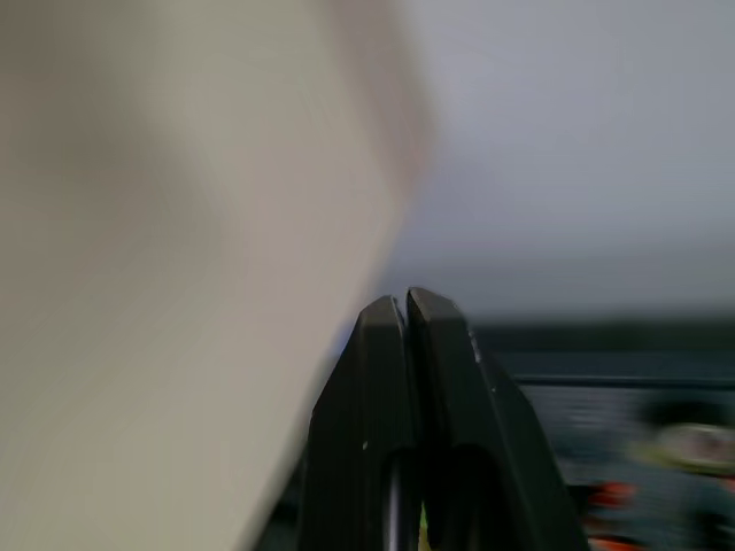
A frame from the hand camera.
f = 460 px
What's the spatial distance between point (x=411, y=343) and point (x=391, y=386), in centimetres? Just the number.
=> 1.4
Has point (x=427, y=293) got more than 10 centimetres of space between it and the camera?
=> nope
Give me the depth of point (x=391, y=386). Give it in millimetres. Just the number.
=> 66
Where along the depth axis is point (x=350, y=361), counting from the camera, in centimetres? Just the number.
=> 7.1
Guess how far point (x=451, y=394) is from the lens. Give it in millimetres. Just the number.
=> 63
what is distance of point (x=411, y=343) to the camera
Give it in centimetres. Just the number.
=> 7.8
